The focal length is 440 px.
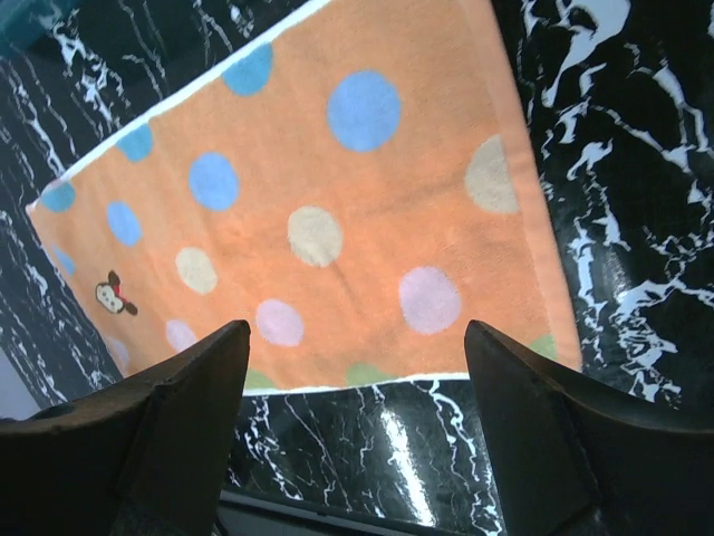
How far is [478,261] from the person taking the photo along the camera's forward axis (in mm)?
256

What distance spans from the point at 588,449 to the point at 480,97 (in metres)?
0.191

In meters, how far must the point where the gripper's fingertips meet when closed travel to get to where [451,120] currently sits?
0.138

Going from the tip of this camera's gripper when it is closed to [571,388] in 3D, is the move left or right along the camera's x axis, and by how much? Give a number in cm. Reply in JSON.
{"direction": "right", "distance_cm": 4.4}

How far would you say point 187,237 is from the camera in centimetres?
36.4

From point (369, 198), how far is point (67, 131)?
0.298 metres

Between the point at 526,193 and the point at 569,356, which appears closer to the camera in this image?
the point at 526,193

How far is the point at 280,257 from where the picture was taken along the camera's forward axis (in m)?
0.325

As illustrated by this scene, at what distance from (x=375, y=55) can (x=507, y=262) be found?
0.444 feet

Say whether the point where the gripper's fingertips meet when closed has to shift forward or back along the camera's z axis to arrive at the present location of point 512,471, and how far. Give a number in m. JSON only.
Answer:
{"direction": "back", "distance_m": 0.042}

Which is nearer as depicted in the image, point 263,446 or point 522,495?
point 522,495

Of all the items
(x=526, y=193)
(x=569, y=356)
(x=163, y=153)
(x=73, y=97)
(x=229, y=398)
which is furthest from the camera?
(x=73, y=97)

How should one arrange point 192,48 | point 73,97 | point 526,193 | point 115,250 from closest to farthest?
point 526,193 < point 192,48 < point 73,97 < point 115,250

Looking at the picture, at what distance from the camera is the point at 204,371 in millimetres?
108

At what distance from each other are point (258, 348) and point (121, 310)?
0.187 m

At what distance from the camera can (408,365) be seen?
1.025 ft

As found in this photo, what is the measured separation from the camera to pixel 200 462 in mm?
105

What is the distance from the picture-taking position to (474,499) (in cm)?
33.9

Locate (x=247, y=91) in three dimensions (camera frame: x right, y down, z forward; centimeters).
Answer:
(-7.4, -11.7, 28.1)

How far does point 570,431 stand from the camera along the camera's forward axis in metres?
0.077

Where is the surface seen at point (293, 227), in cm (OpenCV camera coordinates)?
(-4.7, -3.2, 30.8)

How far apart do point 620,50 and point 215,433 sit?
8.54 inches

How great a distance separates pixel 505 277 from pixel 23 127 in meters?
0.455

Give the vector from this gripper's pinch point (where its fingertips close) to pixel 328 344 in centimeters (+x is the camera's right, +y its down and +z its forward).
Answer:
(-2.4, 3.6, 19.1)

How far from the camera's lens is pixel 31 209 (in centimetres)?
46.0

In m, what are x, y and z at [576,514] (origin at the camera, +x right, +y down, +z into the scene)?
(0.038, 0.042, 0.076)

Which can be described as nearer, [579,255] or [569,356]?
[579,255]
